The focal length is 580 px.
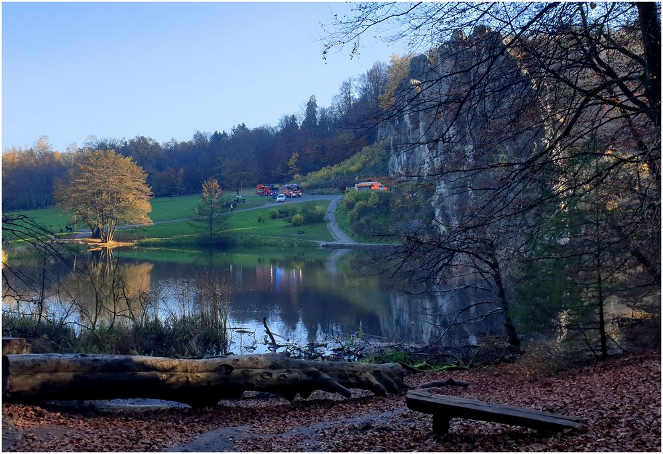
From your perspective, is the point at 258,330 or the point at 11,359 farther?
the point at 258,330

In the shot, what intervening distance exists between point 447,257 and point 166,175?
201 ft

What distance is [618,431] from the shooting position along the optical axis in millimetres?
4387

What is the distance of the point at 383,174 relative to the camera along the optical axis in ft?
181

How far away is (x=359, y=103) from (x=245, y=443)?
3184 centimetres

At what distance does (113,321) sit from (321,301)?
8793 millimetres

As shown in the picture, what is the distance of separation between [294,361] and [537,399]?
2936 millimetres

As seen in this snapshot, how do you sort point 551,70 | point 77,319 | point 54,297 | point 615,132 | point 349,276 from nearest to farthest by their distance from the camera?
point 551,70
point 615,132
point 77,319
point 54,297
point 349,276

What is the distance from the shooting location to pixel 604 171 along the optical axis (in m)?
5.54

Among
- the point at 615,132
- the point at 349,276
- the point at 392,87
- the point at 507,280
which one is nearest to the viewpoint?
the point at 615,132

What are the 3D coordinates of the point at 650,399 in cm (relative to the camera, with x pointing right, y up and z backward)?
(294, -159, -532)

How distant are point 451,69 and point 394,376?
15.0 ft

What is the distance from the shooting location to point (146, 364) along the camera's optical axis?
6.50 metres

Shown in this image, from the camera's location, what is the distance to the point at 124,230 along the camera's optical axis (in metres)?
46.0

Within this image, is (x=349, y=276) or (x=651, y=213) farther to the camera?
(x=349, y=276)

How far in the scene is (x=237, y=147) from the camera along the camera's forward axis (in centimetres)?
7606

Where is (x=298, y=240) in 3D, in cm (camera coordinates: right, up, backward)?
(-260, -108, -4469)

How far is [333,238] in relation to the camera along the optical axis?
44.9 m

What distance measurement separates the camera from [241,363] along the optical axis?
6.95m

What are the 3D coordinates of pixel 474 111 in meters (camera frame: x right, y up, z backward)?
(1.40, 1.14, -5.67)

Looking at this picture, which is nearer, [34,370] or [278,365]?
[34,370]

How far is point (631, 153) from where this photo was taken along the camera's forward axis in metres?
8.23

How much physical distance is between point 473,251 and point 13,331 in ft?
29.0
